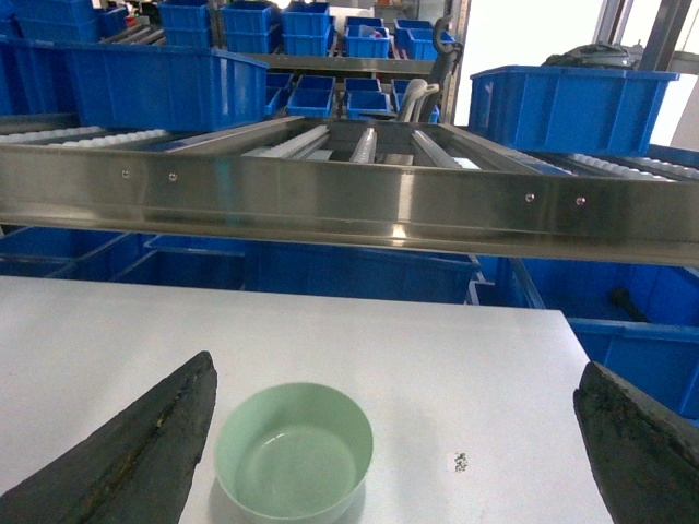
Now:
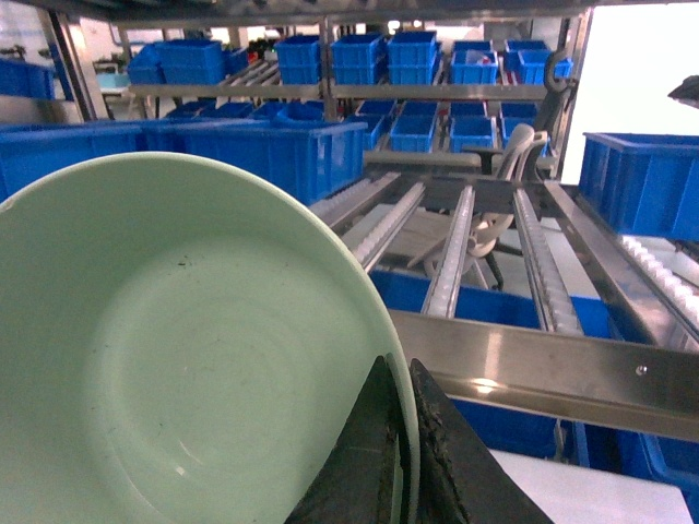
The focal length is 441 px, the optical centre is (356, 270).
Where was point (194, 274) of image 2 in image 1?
out of view
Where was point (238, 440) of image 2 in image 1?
out of view
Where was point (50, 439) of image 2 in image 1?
out of view
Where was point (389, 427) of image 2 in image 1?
on the gripper
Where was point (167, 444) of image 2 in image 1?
out of view
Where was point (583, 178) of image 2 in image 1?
[471, 119]
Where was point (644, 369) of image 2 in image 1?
[532, 196]
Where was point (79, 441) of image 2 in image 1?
out of view
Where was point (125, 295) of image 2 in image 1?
out of view
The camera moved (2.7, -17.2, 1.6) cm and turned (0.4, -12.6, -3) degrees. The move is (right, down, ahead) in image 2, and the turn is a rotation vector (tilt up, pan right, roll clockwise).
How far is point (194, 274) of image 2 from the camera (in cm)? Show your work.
Same point in image 1: out of view, so can't triangulate
Depth by eye ≈ 12.8 cm
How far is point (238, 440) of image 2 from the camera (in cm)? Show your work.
Same point in image 1: out of view, so can't triangulate
Depth by eye ≈ 12.6 cm
